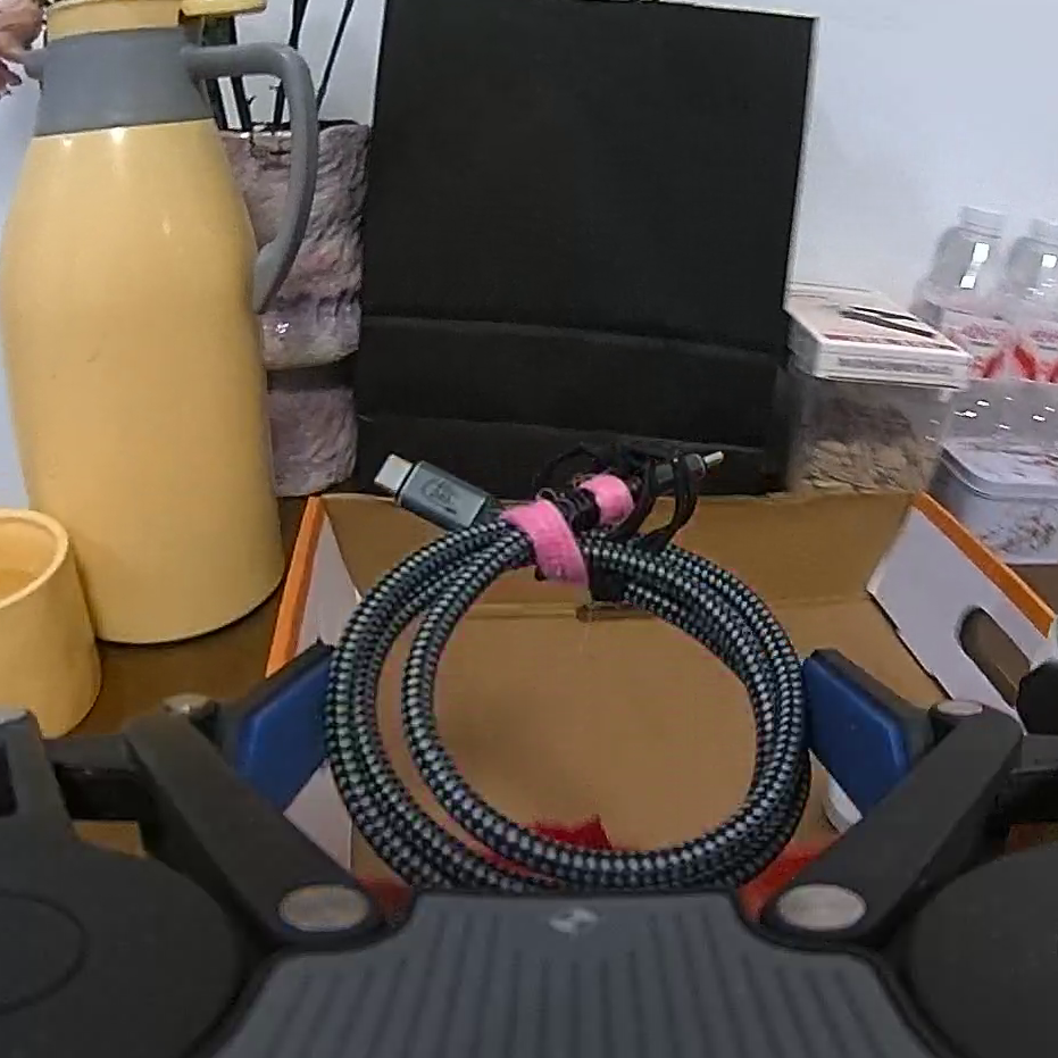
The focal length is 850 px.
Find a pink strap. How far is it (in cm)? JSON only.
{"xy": [558, 551], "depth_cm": 16.5}
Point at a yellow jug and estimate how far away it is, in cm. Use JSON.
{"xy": [134, 278], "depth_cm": 32.7}
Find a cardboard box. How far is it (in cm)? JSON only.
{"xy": [571, 710], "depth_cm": 37.9}
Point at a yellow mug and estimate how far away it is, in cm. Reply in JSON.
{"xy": [27, 613], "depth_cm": 29.1}
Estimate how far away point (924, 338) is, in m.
0.47
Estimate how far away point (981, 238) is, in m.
0.55
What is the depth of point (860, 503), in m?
0.45
